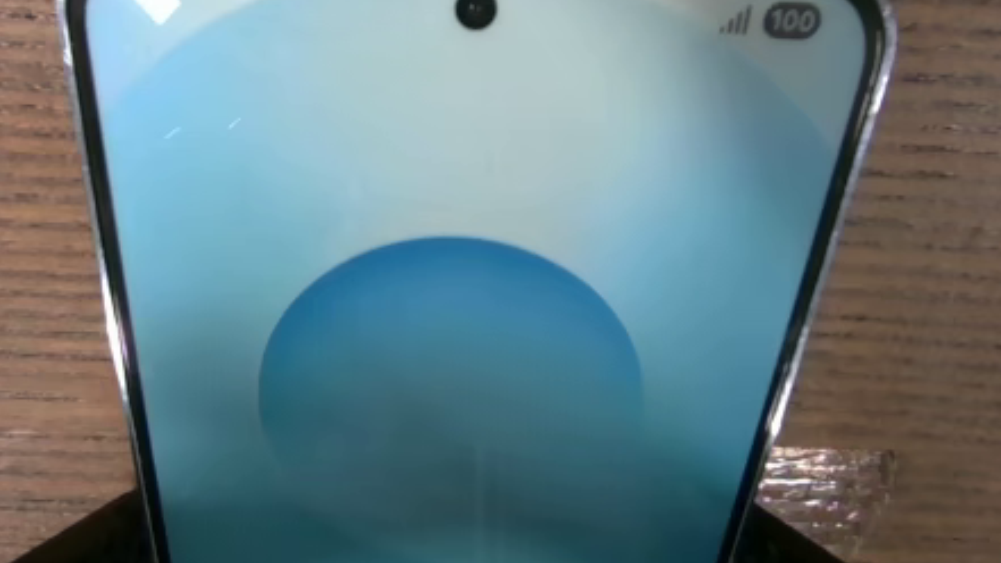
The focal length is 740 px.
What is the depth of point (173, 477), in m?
0.079
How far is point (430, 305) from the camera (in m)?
0.072
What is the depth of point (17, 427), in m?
0.092
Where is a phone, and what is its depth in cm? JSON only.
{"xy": [473, 155], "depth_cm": 6.6}
